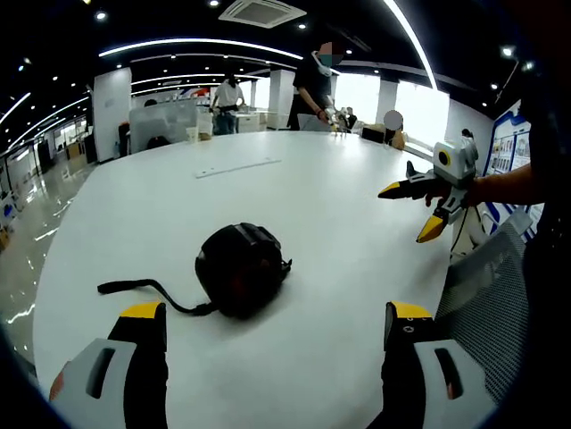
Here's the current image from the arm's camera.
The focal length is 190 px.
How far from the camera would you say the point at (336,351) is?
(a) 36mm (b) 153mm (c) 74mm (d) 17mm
(b)

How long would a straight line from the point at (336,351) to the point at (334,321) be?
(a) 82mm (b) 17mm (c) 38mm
(c)

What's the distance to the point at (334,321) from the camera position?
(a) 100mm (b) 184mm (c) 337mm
(b)

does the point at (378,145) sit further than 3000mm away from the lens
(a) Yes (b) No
(b)

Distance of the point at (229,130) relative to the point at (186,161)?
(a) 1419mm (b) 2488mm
(b)

